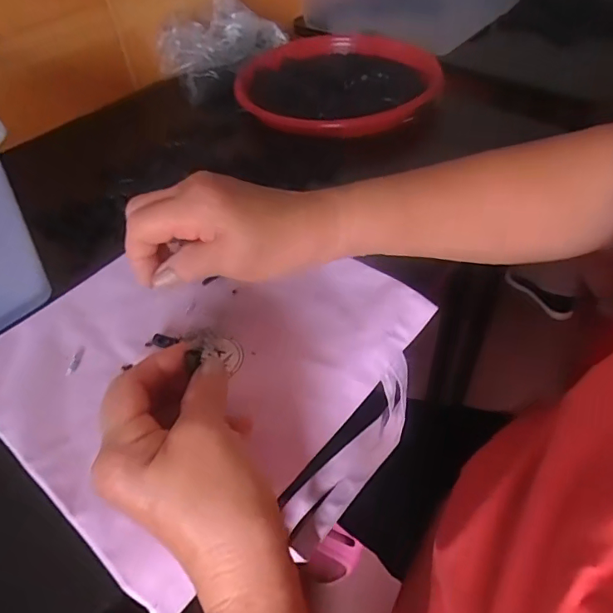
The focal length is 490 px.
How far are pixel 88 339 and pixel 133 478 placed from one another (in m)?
0.181

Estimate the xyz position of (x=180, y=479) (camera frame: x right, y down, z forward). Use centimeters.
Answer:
(-5.6, 7.7, 22.0)

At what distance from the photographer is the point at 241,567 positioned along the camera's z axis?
21.1 cm

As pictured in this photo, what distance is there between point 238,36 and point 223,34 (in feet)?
0.066

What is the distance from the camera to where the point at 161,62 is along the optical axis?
60.4 centimetres

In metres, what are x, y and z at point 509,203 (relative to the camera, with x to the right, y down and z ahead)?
(0.135, -0.069, 0.327)

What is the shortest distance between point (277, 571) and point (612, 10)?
3.178 ft

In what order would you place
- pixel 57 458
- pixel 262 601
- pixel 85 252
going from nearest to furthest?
1. pixel 262 601
2. pixel 57 458
3. pixel 85 252

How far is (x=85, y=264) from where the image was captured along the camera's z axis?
1.393 ft

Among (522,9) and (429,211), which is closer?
(429,211)

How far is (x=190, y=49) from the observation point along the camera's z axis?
1.922 ft

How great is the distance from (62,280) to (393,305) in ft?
0.916

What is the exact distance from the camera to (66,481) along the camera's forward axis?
0.958ft

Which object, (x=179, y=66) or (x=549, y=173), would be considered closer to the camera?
(x=549, y=173)

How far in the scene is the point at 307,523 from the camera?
39.1 cm

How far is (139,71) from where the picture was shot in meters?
0.621

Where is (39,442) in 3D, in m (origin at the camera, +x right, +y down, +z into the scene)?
(-0.169, 0.086, 0.310)

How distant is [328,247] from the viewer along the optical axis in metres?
0.301

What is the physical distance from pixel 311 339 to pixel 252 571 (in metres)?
0.170

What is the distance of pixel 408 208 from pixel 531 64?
52.9cm

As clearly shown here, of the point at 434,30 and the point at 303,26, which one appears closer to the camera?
the point at 303,26

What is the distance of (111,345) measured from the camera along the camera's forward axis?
0.362m

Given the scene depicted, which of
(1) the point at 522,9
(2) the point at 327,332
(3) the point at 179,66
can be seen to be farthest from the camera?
(1) the point at 522,9
